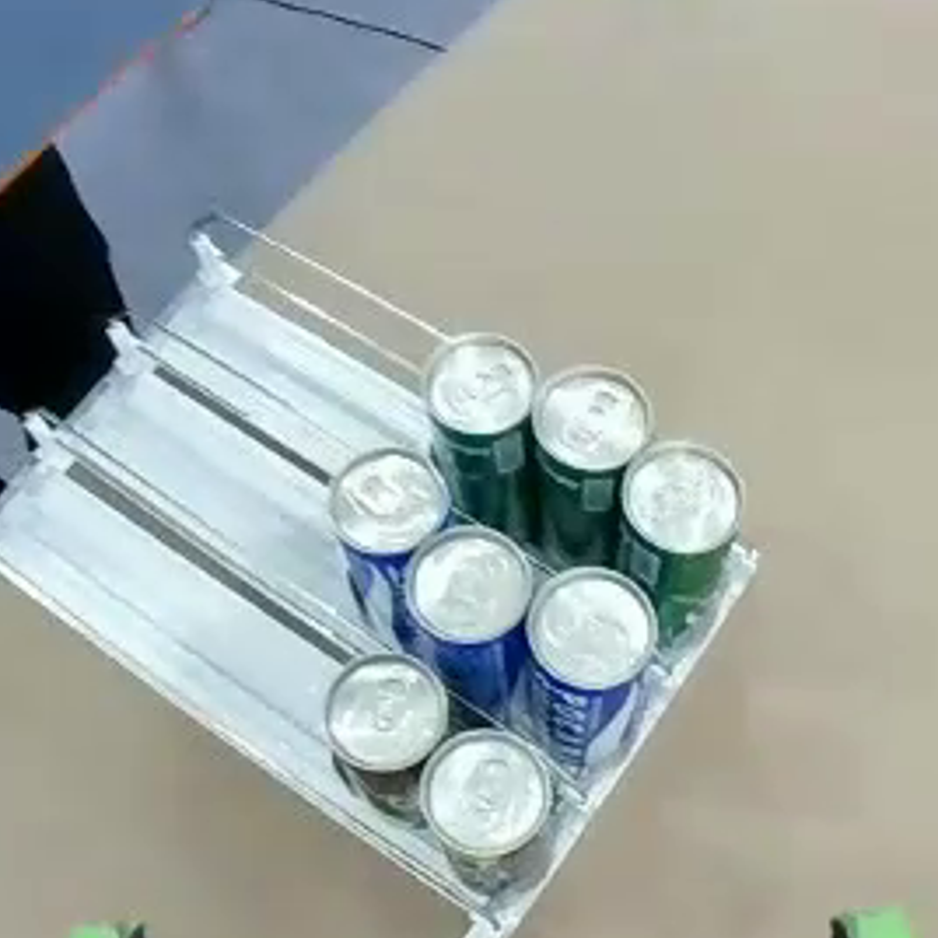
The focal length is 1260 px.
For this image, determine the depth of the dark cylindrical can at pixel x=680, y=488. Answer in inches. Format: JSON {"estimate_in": 20.7}
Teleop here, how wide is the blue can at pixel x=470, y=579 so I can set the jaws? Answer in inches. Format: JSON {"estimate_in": 1.7}
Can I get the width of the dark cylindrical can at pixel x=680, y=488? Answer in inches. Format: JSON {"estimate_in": 1.8}
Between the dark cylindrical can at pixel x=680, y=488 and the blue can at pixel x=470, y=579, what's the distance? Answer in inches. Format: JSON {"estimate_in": 3.8}
